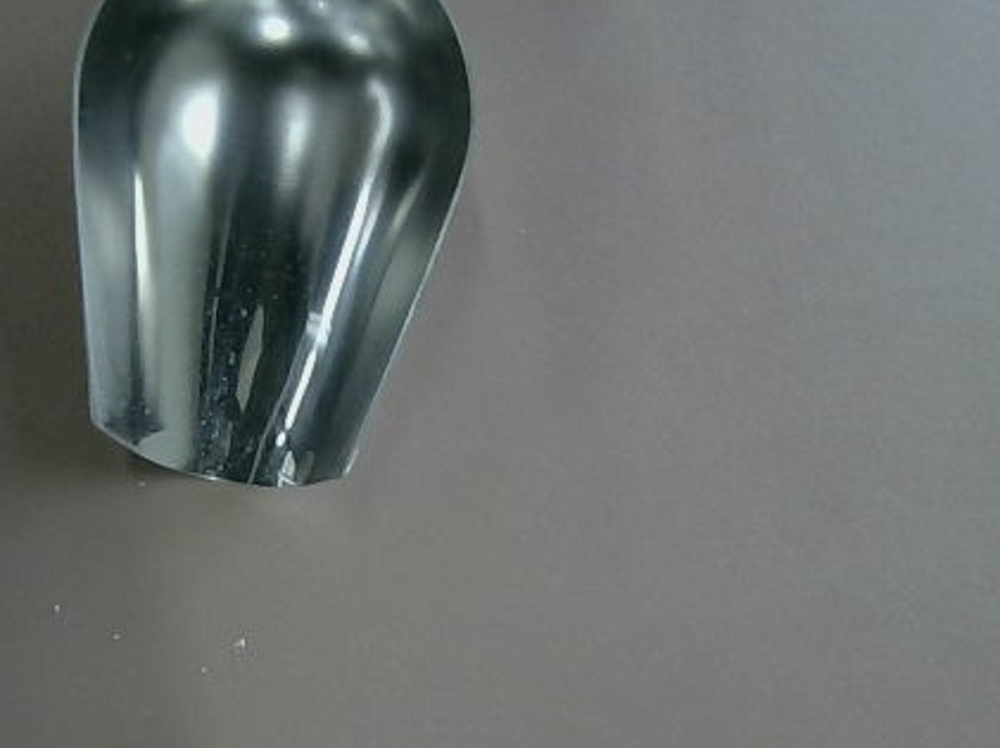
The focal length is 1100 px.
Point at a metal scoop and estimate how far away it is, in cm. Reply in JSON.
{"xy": [274, 96], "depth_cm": 27.8}
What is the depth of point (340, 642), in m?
0.318
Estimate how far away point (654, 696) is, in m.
0.321
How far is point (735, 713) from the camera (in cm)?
32.2
